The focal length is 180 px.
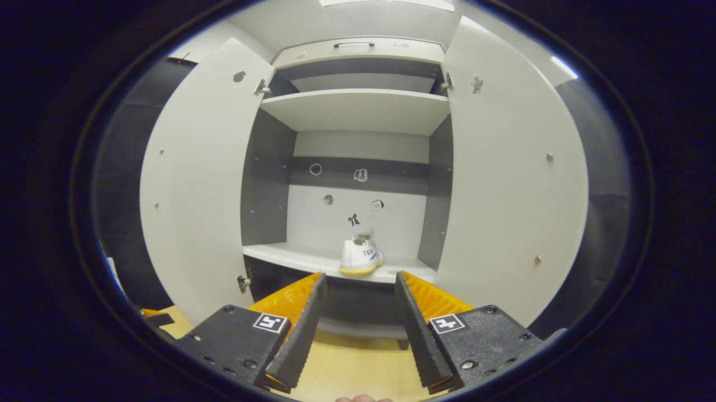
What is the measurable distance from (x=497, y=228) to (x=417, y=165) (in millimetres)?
429

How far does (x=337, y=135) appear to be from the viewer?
0.59 meters

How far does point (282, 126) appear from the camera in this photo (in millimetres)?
498

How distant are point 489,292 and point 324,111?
0.56 meters

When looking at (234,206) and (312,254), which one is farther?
(312,254)

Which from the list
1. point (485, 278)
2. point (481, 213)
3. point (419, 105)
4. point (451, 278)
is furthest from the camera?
point (419, 105)

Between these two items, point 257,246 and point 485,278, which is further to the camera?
point 257,246

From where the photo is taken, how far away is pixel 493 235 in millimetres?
171

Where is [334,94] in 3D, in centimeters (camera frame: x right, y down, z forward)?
(-5.6, -28.8, 33.1)

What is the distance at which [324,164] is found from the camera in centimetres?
59.8

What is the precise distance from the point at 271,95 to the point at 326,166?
1.093ft

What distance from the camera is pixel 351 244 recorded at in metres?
0.31

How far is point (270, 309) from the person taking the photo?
0.261 feet

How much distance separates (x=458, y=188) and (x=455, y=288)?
0.639 feet

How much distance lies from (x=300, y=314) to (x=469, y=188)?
0.928 ft

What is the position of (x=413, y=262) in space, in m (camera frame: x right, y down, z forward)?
(0.161, 0.191, 0.491)

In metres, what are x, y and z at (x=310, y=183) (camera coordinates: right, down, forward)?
(-0.173, -0.088, 0.609)

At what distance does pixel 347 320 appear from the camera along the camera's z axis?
1.308ft

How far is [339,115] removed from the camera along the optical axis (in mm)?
454

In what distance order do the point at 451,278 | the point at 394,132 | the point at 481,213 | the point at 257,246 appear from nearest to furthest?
1. the point at 481,213
2. the point at 451,278
3. the point at 257,246
4. the point at 394,132

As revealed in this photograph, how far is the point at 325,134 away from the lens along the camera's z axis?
0.59 metres

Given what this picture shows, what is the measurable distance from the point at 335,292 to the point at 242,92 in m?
0.72

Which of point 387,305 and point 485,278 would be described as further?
point 387,305
